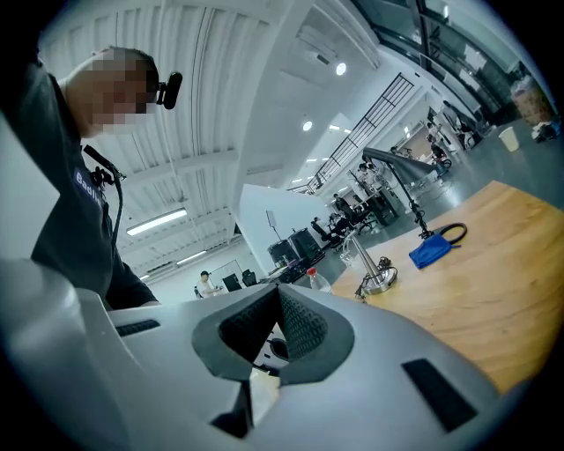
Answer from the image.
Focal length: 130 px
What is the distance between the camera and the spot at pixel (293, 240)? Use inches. 147.6 inches
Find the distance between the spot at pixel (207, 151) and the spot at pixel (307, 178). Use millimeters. 3798 millimeters
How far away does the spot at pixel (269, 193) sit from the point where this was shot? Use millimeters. 3985 millimeters
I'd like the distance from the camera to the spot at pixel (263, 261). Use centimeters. 323.1 centimeters
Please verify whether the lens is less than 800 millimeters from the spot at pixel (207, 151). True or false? False
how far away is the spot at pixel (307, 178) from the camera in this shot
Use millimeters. 4870 millimeters
